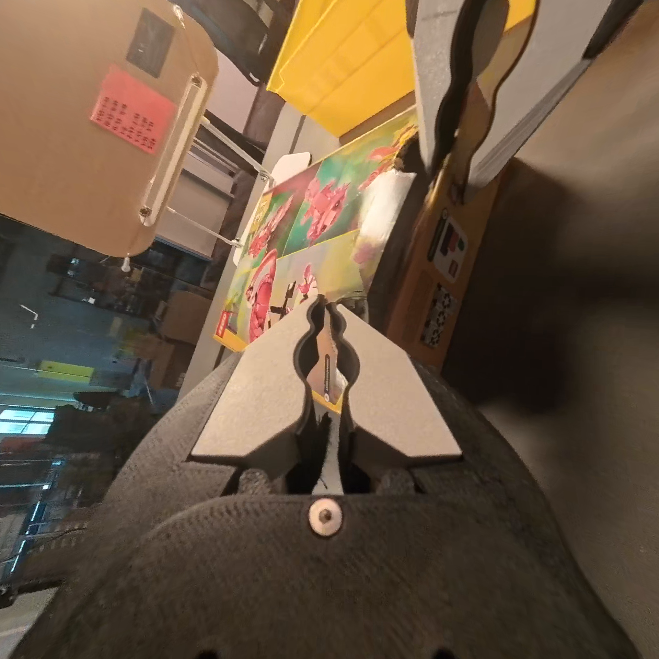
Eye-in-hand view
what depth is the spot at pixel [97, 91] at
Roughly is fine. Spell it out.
thirty-six centimetres
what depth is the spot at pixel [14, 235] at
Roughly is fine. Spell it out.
three hundred forty-seven centimetres
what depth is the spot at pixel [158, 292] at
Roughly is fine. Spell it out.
four hundred fourteen centimetres
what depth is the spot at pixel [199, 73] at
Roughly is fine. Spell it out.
thirty-nine centimetres
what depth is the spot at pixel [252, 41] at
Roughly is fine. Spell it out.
two hundred twenty centimetres
